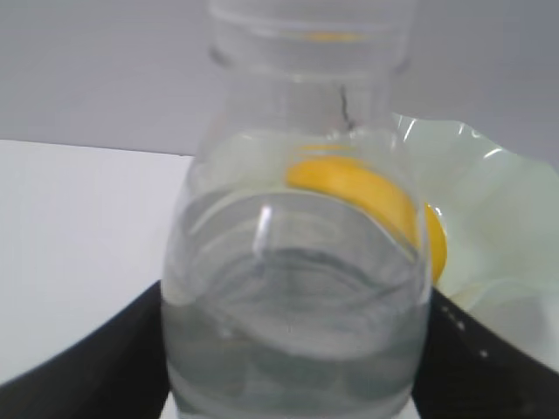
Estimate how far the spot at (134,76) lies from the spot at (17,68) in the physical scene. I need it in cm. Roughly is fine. 8 cm
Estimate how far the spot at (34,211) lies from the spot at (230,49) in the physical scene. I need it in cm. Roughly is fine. 17 cm
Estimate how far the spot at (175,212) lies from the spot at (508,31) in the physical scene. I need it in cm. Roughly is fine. 24 cm
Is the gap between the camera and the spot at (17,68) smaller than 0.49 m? Yes
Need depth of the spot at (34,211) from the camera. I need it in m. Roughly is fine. 0.28 m
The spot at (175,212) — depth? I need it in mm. 289 mm
